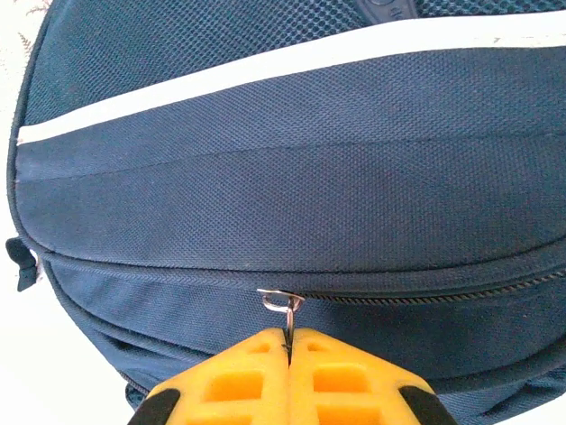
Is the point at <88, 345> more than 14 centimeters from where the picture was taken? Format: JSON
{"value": true}
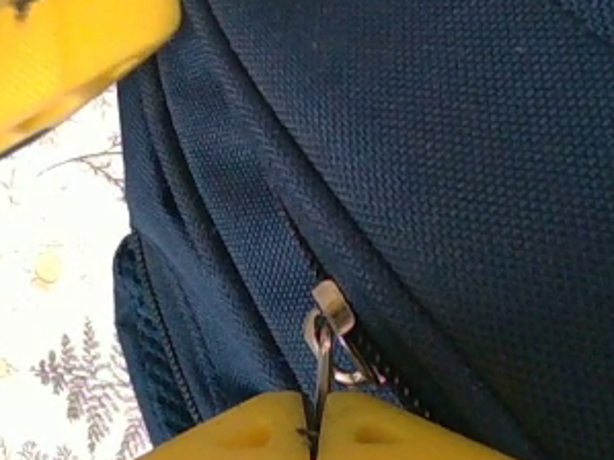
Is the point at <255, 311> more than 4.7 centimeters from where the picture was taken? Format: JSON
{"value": true}
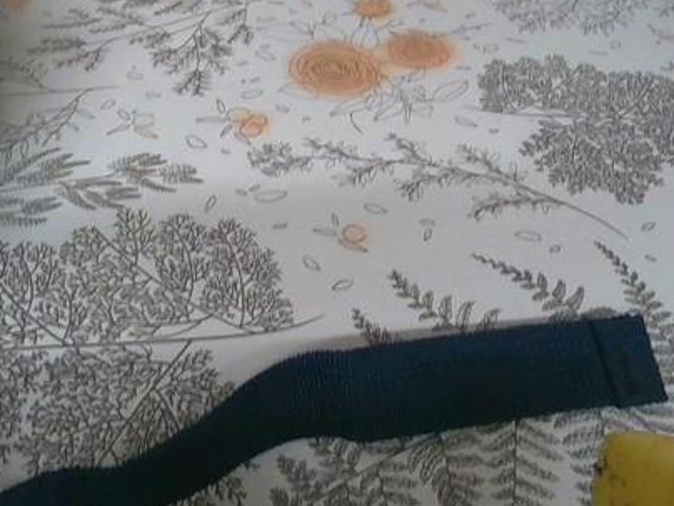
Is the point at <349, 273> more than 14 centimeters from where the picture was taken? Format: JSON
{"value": true}
